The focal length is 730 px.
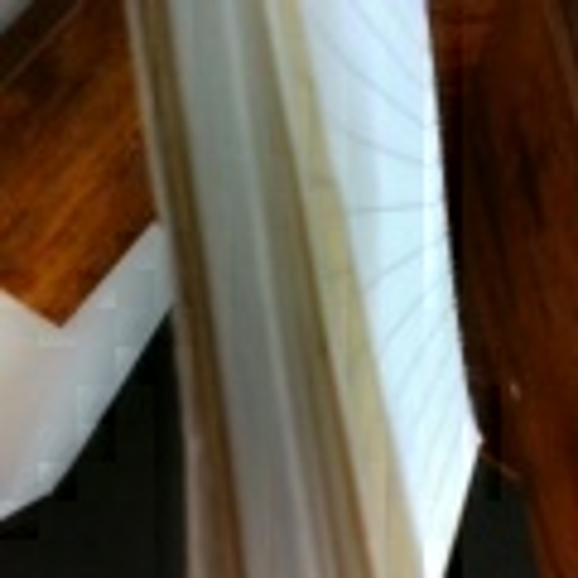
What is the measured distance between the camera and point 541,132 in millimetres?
249

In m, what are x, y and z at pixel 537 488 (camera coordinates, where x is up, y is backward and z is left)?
(-0.075, -0.310, -0.094)

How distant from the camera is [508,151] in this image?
27.9 cm

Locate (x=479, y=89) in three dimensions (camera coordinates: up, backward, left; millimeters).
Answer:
(91, -299, -68)

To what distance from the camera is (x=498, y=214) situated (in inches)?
11.69

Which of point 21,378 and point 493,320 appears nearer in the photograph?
point 493,320

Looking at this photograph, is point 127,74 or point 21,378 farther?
point 21,378

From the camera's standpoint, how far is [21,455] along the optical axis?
0.454 meters

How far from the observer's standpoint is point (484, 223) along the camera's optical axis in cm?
31.4

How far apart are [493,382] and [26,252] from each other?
20.9cm

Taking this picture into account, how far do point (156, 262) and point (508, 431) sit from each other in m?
0.220

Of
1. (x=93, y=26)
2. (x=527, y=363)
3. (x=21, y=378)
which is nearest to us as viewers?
(x=93, y=26)

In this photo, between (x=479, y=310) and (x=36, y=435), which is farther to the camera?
(x=36, y=435)

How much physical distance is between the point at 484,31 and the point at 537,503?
0.195 m

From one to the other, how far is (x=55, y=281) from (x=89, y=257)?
2.0 centimetres

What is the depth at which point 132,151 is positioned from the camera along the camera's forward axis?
0.311m

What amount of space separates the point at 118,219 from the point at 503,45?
0.596ft

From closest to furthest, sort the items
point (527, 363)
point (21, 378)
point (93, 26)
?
point (93, 26), point (527, 363), point (21, 378)

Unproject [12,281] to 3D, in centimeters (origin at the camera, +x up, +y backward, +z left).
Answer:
(1.2, -29.9, 12.2)

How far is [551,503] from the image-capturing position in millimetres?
299

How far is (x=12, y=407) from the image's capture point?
0.408 meters

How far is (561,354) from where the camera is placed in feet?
0.865
